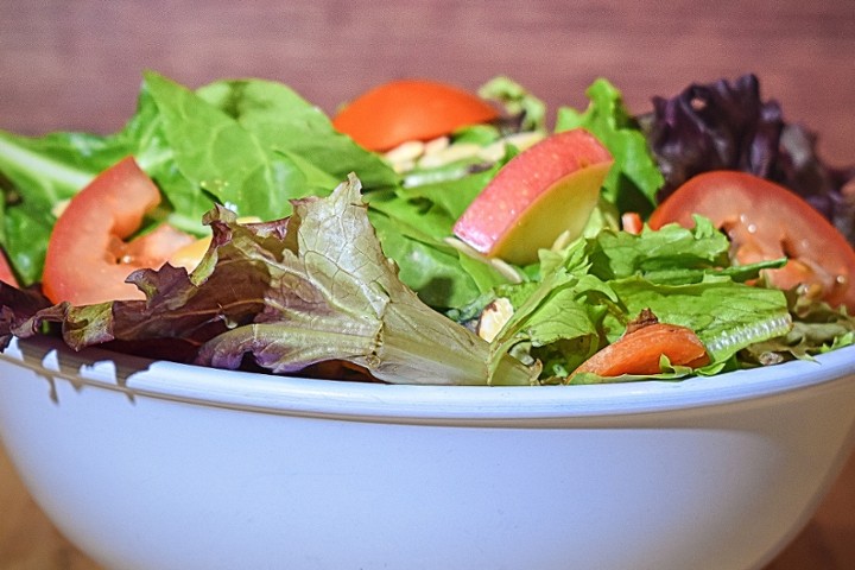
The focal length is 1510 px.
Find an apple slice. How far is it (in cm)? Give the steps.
Position in the image: (537, 197)
Edges: (474, 248), (603, 146)
Size in pixels = √((603 − 474)² + (248 − 146)²) = 164 px
Real size ≈ 4.5 cm
Distance = focal length × real size ÷ size in pixels = 1510 × 4.5 ÷ 164 = 41.4 cm
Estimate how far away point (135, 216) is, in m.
0.436
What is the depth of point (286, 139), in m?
0.459
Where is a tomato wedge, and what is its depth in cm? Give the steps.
Position in the image: (410, 113)
Edges: (333, 122), (491, 105)
Size in pixels = √((491 − 333)² + (122 − 105)²) = 159 px
Real size ≈ 5.4 cm
Distance = focal length × real size ÷ size in pixels = 1510 × 5.4 ÷ 159 = 51.3 cm
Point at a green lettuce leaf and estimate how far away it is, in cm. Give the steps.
Position in the image: (290, 305)
Edges: (0, 291), (532, 372)
Size in pixels = √((532 − 0)² + (372 − 291)²) = 538 px
Real size ≈ 12.4 cm
Distance = focal length × real size ÷ size in pixels = 1510 × 12.4 ÷ 538 = 34.8 cm
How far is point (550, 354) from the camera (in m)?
0.371
